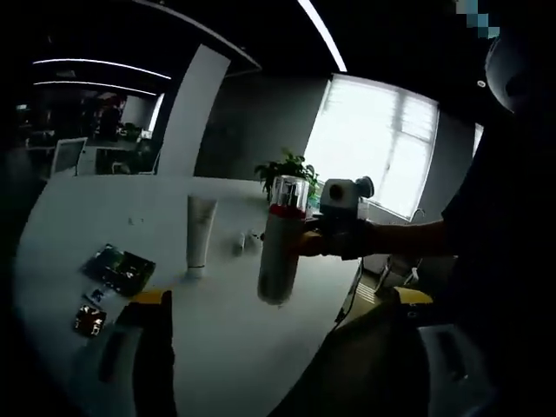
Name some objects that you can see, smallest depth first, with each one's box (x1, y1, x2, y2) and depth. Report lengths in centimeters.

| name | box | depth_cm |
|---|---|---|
| white squeeze tube | [258, 175, 309, 305] | 21.1 |
| white wrist-mounted camera | [320, 176, 374, 218] | 28.0 |
| white squeeze tube | [187, 196, 217, 278] | 31.1 |
| green potted plant | [255, 149, 319, 201] | 112.6 |
| office chair | [111, 139, 160, 175] | 162.5 |

